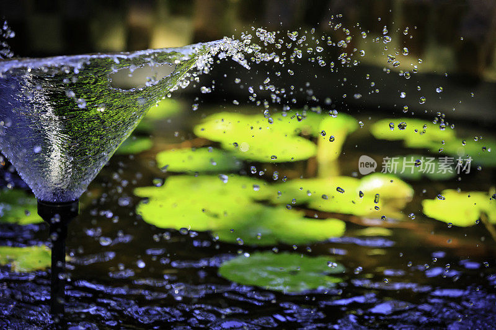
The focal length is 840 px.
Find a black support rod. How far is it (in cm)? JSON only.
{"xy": [57, 247], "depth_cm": 59.5}
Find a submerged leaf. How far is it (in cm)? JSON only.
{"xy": [283, 272], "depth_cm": 71.1}
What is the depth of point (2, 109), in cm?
57.1
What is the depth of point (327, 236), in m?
0.777
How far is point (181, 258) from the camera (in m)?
0.734
